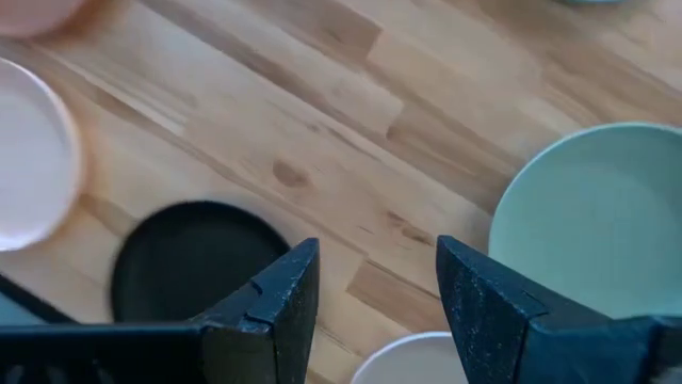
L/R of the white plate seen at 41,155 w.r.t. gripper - left
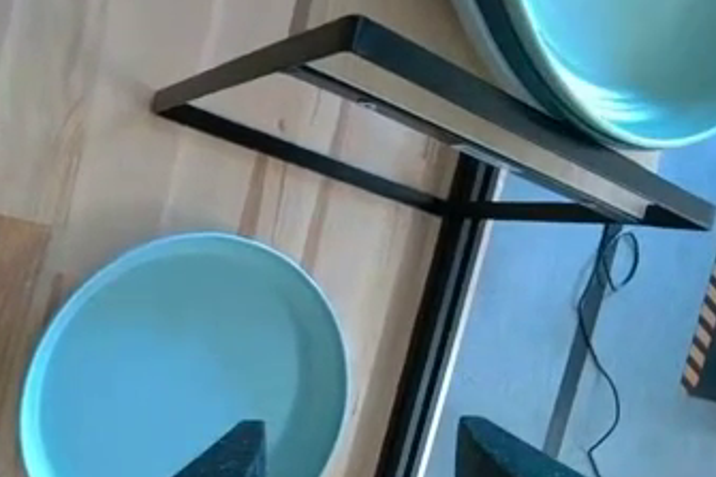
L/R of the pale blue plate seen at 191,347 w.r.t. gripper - left
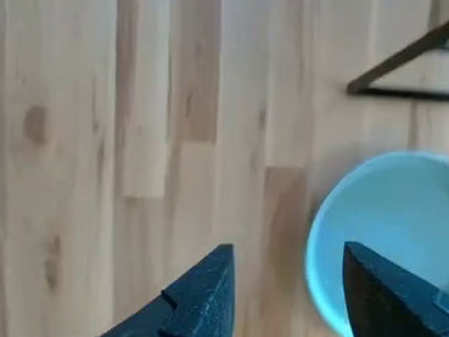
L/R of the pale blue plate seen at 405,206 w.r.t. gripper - right
